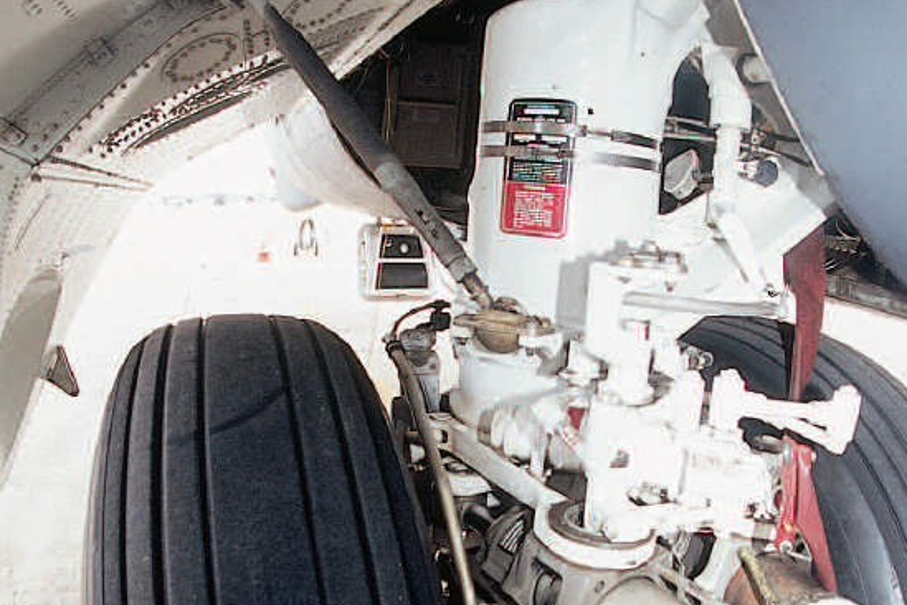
- Is the warning placard small enough across to fit a 0.04 meters opening?
Options: Yes | No
- No
- Along whichever side is longest, how long is the warning placard?
Options: 0.05 meters | 0.41 meters | 0.09 meters | 0.20 meters
- 0.20 meters
